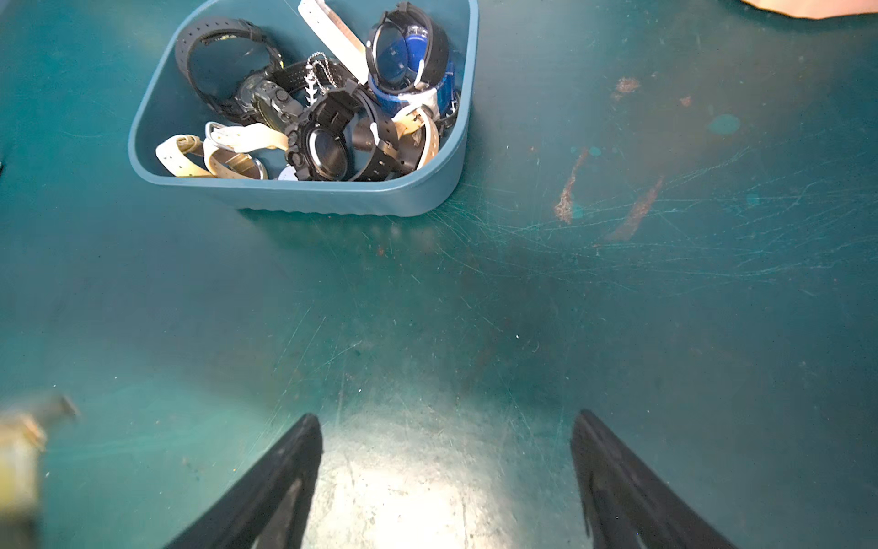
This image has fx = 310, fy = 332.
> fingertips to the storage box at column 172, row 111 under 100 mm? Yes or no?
no
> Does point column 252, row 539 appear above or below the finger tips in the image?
below
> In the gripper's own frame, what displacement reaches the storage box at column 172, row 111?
left 211 mm, up 81 mm and forward 202 mm
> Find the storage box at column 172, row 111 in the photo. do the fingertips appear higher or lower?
lower
